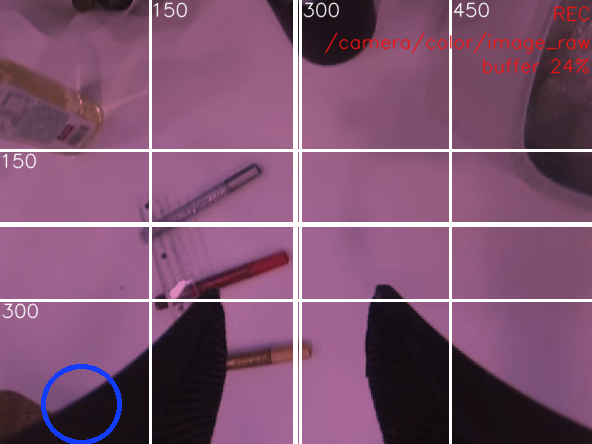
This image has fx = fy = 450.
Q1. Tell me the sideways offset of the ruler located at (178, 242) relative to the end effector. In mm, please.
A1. left by 102 mm

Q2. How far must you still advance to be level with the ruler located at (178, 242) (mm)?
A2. 269 mm

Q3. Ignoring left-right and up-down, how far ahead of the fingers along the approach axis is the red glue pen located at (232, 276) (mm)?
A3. 233 mm

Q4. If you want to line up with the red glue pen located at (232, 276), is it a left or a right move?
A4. left

